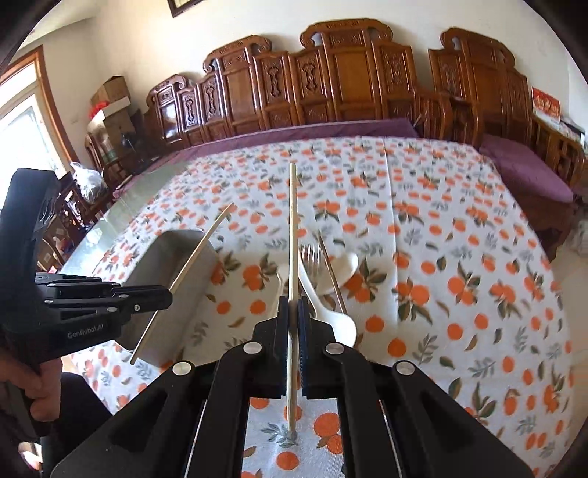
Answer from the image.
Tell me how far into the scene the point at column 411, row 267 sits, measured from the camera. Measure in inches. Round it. 10 in
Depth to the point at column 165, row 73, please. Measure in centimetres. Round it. 119 cm
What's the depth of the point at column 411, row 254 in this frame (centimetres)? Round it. 28 cm
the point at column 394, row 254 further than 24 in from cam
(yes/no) No
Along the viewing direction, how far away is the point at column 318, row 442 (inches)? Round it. 6 in
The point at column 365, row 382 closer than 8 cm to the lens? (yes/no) Yes
